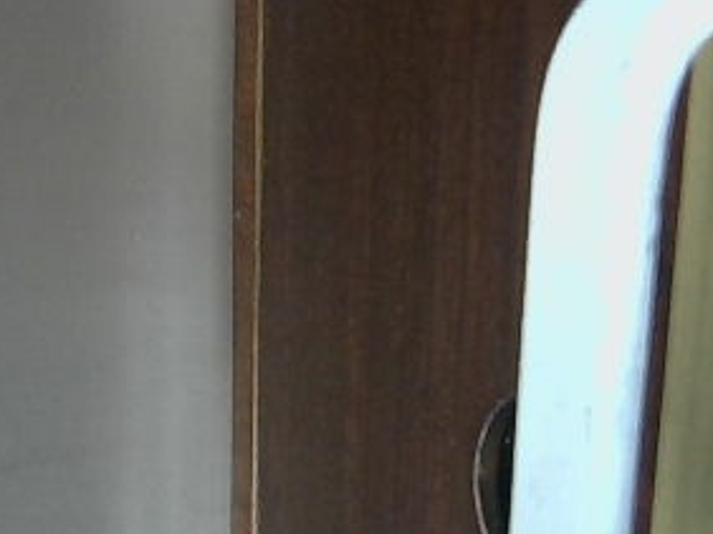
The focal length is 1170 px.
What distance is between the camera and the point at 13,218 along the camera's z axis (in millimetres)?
253

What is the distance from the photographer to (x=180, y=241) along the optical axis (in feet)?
0.906

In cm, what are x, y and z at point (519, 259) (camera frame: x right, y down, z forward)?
(2.6, -0.1, 19.7)

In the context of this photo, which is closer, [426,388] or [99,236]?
[426,388]

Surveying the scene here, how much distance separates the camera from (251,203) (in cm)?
27.2

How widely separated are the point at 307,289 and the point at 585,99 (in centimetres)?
13.4

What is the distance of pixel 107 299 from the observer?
0.882 feet

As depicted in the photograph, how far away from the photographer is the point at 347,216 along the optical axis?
0.238 metres

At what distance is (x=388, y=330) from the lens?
0.230 metres

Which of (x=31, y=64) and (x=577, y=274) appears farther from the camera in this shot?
(x=31, y=64)

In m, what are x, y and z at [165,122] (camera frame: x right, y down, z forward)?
(-0.044, -0.033, 0.268)

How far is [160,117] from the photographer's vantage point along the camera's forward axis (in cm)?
26.7

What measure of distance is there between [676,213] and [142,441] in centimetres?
16.2

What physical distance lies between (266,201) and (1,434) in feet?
0.266

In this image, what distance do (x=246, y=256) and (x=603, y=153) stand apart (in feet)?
0.520

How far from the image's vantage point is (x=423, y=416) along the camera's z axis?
0.733ft

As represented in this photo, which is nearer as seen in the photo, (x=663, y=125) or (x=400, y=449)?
(x=663, y=125)
